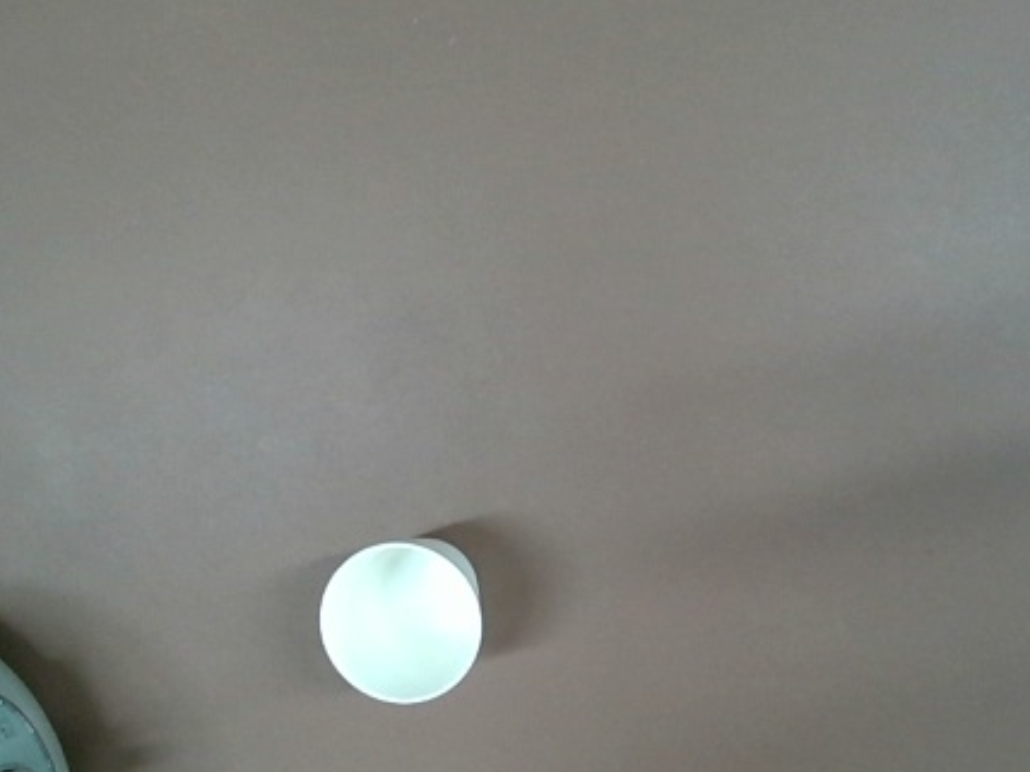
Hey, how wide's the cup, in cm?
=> 7.5
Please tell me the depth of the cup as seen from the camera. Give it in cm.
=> 45.4
